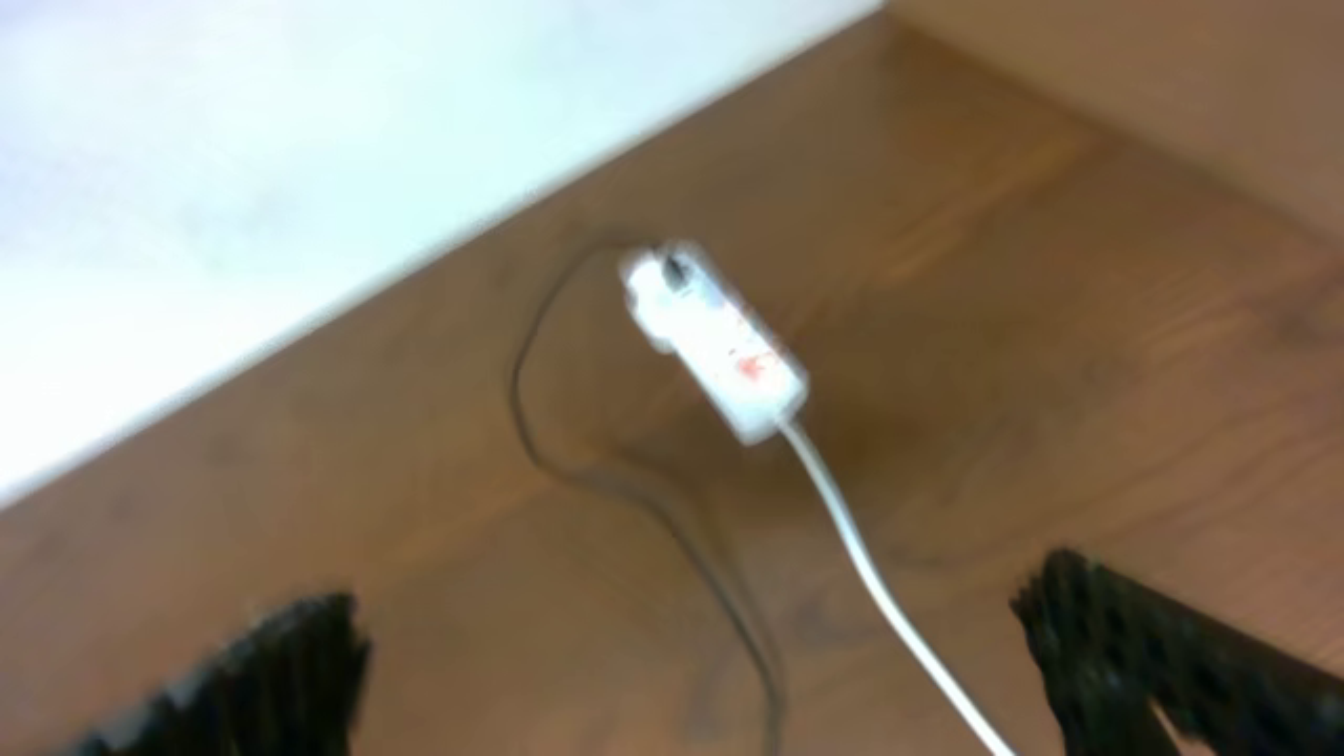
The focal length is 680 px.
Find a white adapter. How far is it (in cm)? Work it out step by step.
Pixel: (698, 322)
Opposite edges: (683, 360), (745, 307)
Span in the image = √((745 - 683)² + (360 - 307)²) = 82 px
Actual span ≈ 6.9 cm
Depth = focal length · actual span / span in the image = 680 · 6.9 / 82 = 57.2 cm
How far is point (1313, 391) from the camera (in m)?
0.435
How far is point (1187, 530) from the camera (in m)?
0.410
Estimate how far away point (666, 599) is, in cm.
47.5
